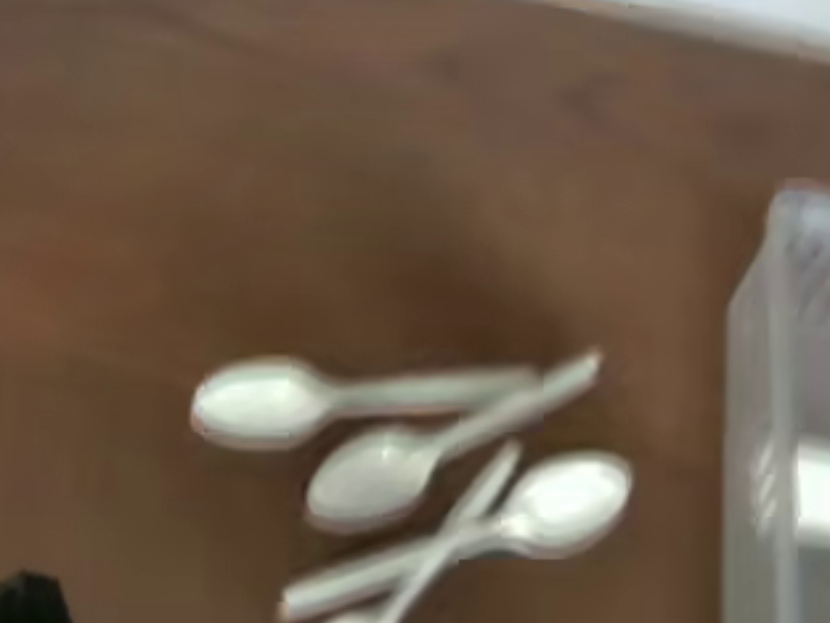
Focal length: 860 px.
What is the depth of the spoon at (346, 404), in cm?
41.7
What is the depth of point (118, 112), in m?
0.503
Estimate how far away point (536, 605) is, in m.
0.392
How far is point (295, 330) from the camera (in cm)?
44.6
